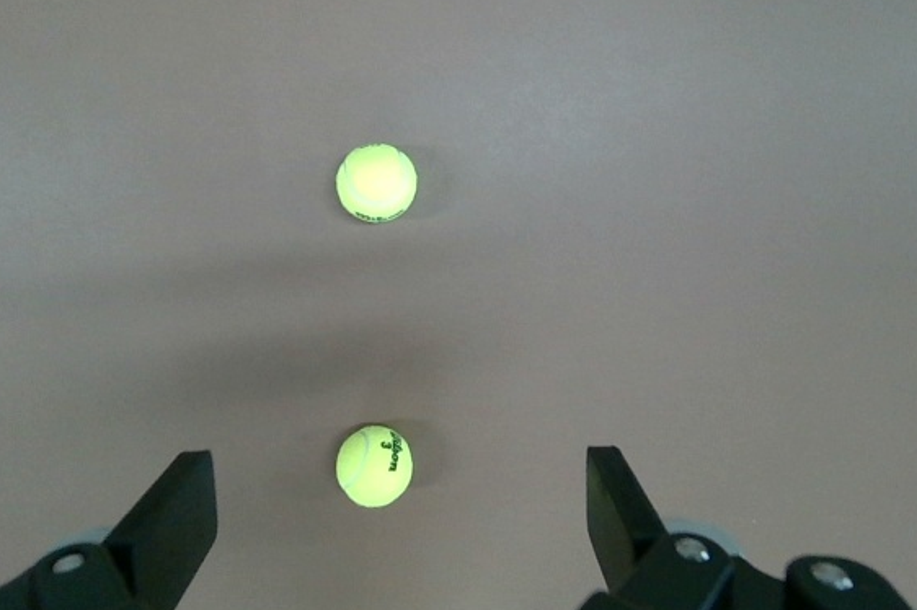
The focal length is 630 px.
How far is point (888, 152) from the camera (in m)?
0.574
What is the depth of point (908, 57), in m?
0.566
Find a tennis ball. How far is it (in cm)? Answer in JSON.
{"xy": [376, 464], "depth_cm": 53.7}
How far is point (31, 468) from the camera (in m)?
0.594
